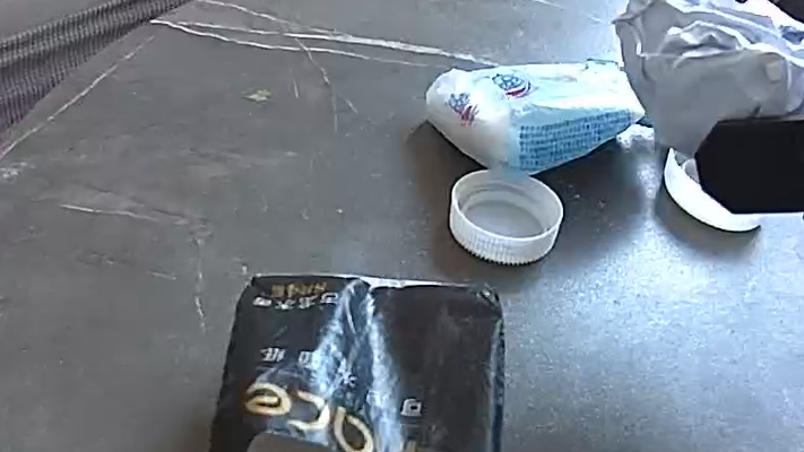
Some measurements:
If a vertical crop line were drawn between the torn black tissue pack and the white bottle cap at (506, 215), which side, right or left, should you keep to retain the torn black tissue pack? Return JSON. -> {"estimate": "left"}
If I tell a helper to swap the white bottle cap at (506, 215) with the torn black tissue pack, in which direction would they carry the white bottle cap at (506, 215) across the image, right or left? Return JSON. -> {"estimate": "left"}
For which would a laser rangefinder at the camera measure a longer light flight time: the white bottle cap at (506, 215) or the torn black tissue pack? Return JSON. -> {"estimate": "the white bottle cap"}
